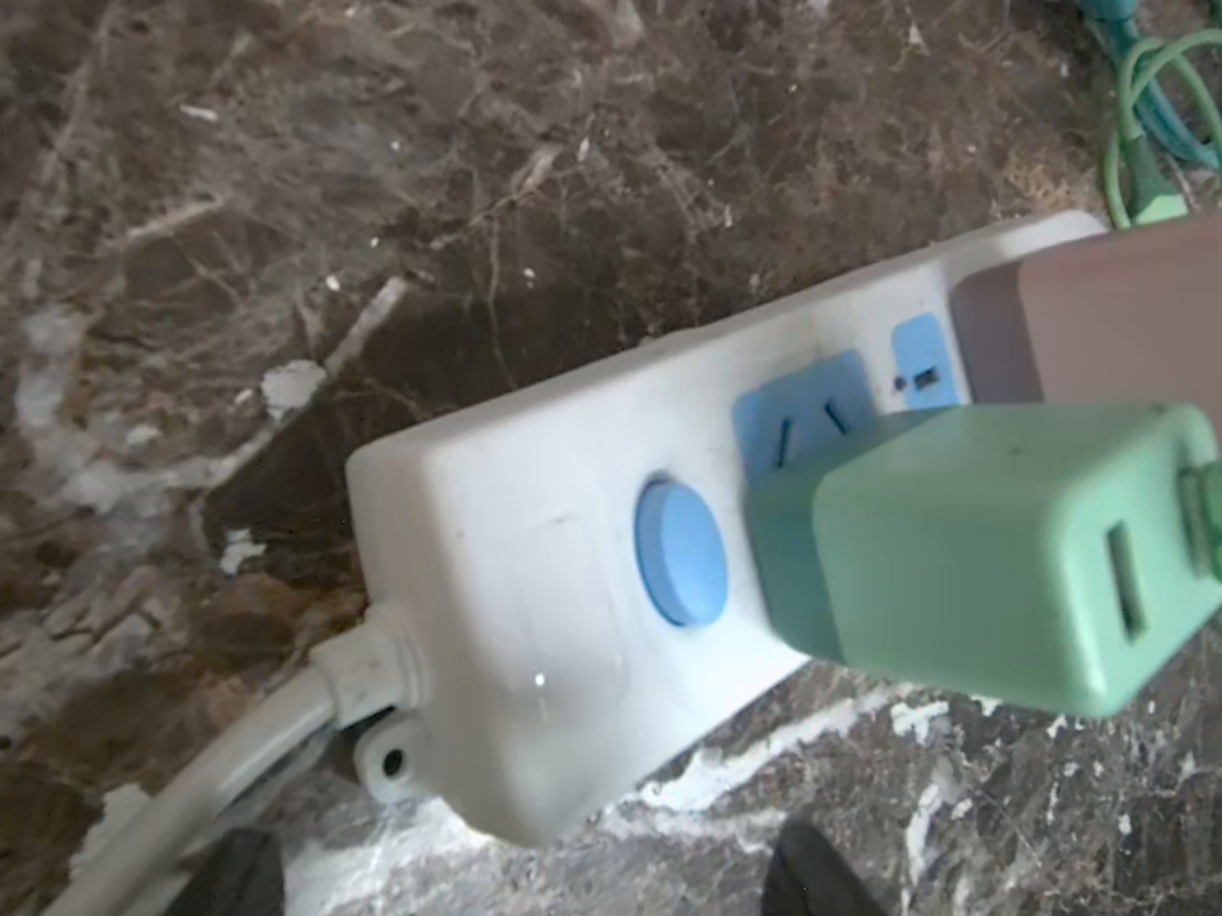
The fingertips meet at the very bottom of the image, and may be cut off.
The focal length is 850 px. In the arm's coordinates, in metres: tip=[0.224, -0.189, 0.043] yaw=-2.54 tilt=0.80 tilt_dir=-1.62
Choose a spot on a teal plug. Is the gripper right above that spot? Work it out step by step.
Teal plug: at (972, 548)
Going straight down, the gripper lands at: (410, 821)
Gap right in the picture ≈ 0.045 m
Gap up in the picture ≈ 0.034 m
Picture right, in the arm's axes = (cos(yaw), sin(yaw)) = (cos(-2.54), sin(-2.54)) = (-0.824, -0.566)
Picture up, in the arm's axes = (-sin(yaw), cos(yaw)) = (0.566, -0.824)
Move = gap right * picture right + gap up * picture up = 0.045 * (-0.824, -0.566) + 0.034 * (0.566, -0.824) = (-0.018, -0.053) m
New position = tip + move = (0.224, -0.189) + (-0.018, -0.053) = (0.206, -0.242) m
Distance to move = sqrt((-0.018)^2 + (-0.053)^2) = 0.056 m
Lined up (within 0.02 m)? 0.056 >= 0.02, so no
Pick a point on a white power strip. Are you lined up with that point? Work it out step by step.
White power strip: at (573, 686)
Going straight down, the gripper lands at: (410, 821)
Gap right in the picture ≈ 0.014 m
Gap up in the picture ≈ 0.017 m
Picture right, in the arm's axes = (cos(yaw), sin(yaw)) = (cos(-2.54), sin(-2.54)) = (-0.824, -0.566)
Picture up, in the arm's axes = (-sin(yaw), cos(yaw)) = (0.566, -0.824)
Move = gap right * picture right + gap up * picture up = 0.014 * (-0.824, -0.566) + 0.017 * (0.566, -0.824) = (-0.002, -0.022) m
New position = tip + move = (0.224, -0.189) + (-0.002, -0.022) = (0.222, -0.211) m
Distance to move = sqrt((-0.002)^2 + (-0.022)^2) = 0.022 m
Lined up (within 0.02 m)? 0.022 >= 0.02, so no
